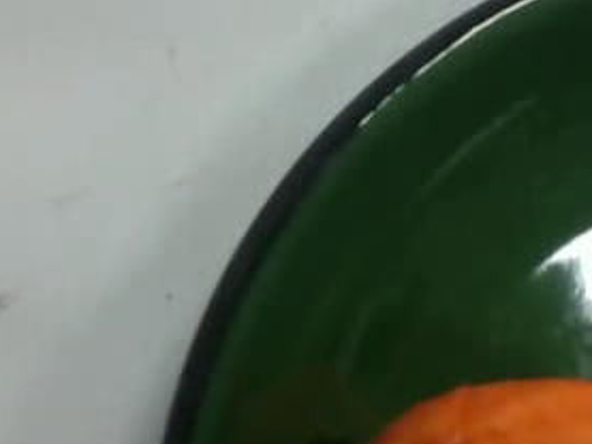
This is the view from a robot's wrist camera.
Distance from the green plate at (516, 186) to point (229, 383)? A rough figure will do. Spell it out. Six centimetres.
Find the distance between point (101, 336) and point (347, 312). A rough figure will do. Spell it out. Five centimetres.
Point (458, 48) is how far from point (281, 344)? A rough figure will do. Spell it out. Six centimetres.
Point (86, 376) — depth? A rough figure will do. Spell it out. Twenty-three centimetres.
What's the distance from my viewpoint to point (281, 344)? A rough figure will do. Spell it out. Twenty-one centimetres.
